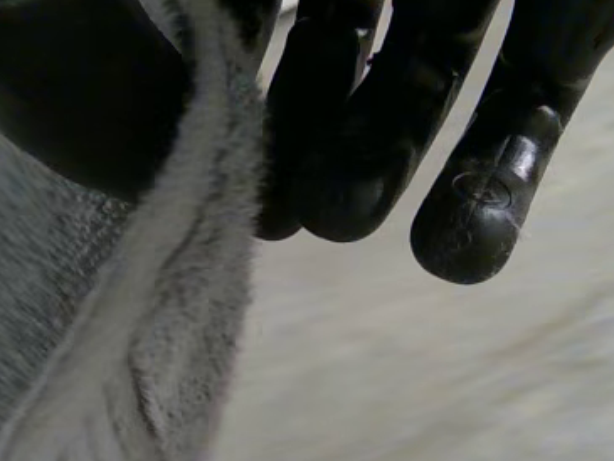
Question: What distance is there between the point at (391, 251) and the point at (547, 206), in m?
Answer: 0.163 m

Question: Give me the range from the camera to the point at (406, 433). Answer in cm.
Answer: 55.7 cm

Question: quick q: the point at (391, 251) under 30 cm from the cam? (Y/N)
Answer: N

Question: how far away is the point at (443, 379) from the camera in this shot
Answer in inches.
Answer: 23.0 in

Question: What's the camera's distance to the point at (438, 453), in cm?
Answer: 54.3 cm

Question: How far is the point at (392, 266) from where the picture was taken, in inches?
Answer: 26.1 in

